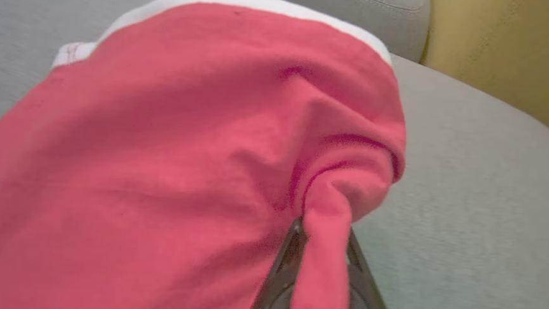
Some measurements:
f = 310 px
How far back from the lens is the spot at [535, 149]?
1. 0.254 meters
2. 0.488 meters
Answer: 1
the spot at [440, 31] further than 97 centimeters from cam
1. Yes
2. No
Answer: 2
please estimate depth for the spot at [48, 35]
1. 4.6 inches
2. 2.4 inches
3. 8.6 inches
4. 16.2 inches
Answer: 3
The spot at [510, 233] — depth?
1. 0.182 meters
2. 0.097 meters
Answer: 1
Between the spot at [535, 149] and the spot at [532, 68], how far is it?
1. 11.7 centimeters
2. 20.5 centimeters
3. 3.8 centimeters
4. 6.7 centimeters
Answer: 2
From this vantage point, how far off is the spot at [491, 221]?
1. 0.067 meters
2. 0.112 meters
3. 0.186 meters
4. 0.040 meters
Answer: 3
